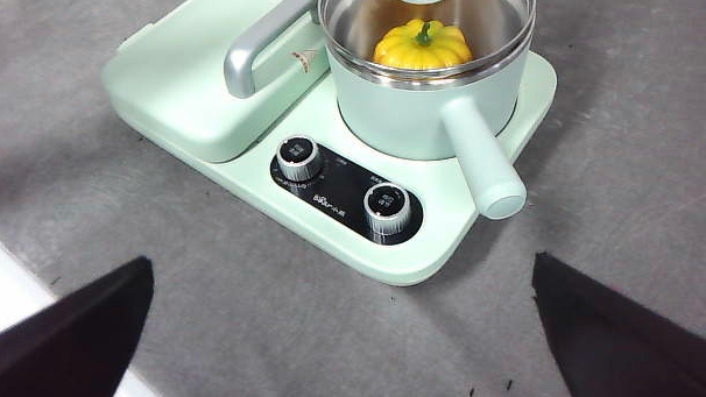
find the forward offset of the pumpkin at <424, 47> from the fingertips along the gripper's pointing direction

about 12.5 inches

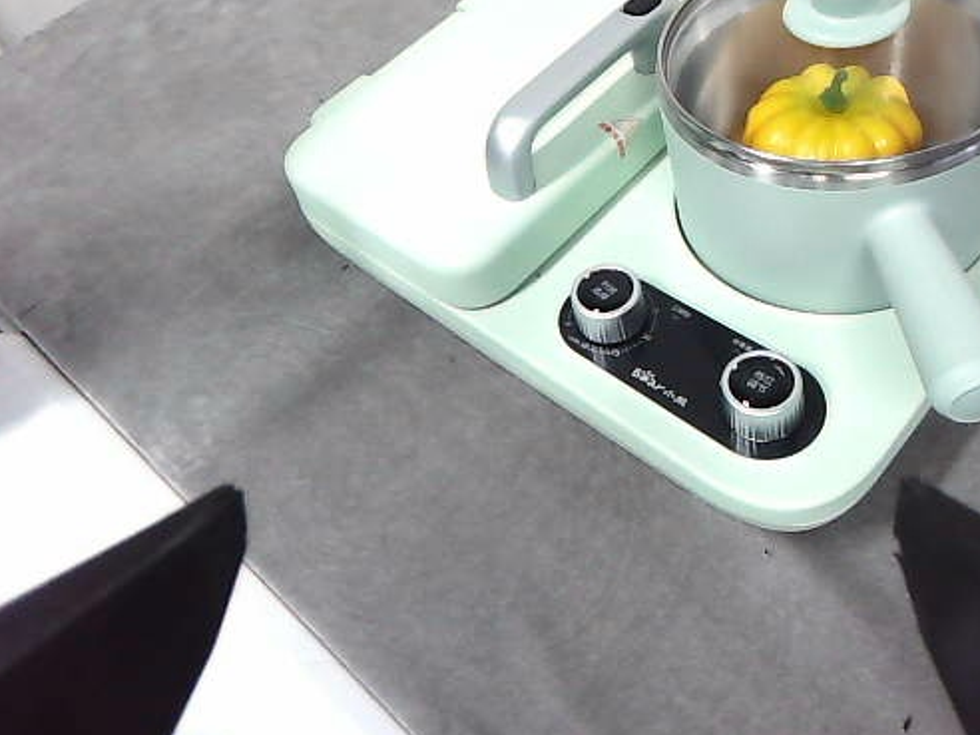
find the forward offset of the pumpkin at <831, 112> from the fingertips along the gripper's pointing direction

about 12.1 inches

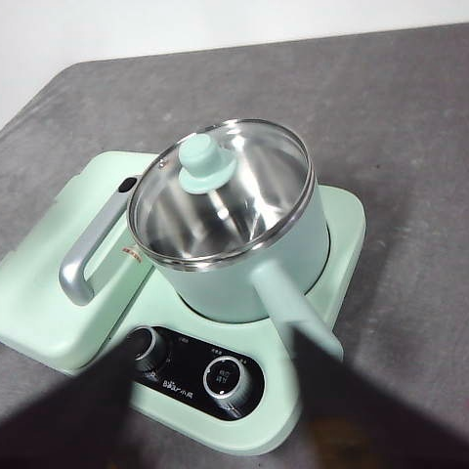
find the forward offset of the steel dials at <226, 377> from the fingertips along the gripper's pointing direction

about 6.3 inches

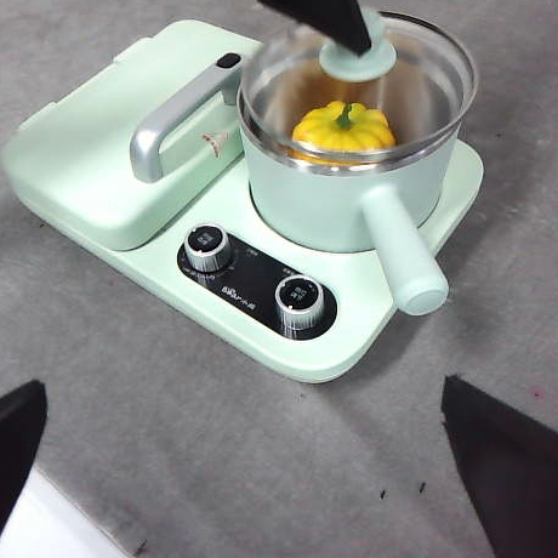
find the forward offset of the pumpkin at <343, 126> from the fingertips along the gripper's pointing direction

about 12.6 inches

